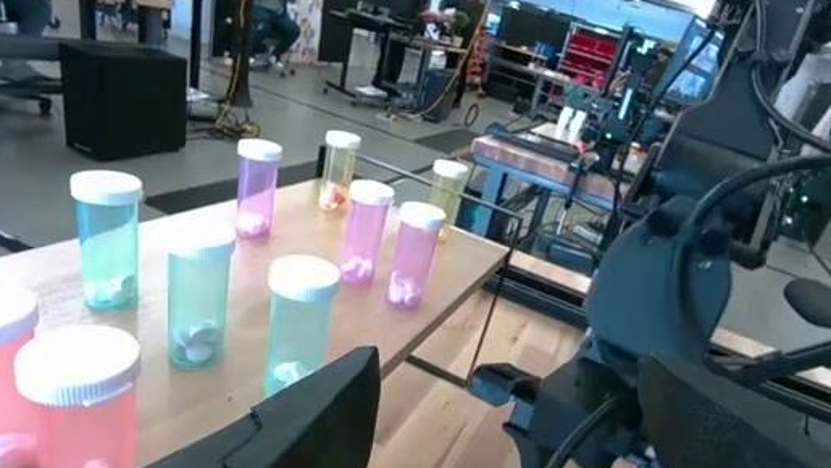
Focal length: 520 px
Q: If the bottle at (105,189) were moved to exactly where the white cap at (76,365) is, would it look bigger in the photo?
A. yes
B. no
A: A
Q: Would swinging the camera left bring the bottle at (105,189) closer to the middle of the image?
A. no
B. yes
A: B
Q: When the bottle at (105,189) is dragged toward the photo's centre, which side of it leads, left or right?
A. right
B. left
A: A
